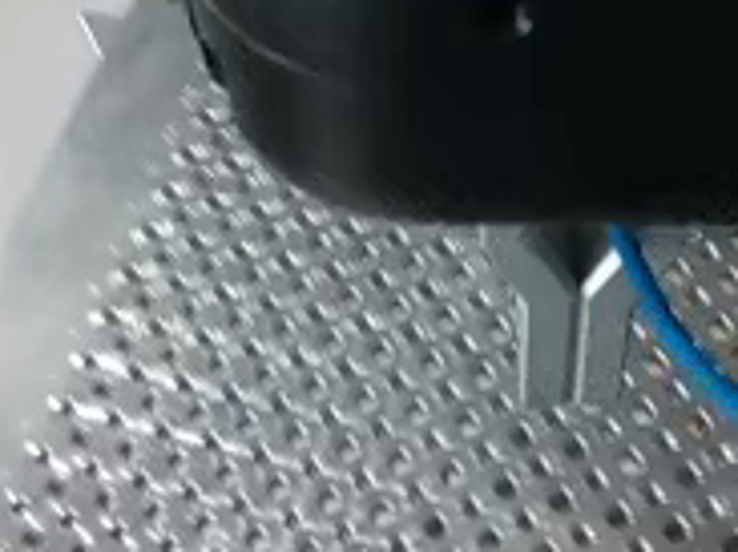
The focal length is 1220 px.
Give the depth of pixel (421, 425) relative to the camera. 43.7 centimetres.
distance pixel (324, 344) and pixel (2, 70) 23.7 centimetres.
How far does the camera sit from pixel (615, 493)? 41.0 centimetres.
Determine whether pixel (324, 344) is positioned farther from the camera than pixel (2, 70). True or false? False.
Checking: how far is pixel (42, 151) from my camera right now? 56.0 centimetres.
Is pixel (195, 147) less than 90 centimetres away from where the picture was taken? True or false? True.
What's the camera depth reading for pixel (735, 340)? 43.1 centimetres.
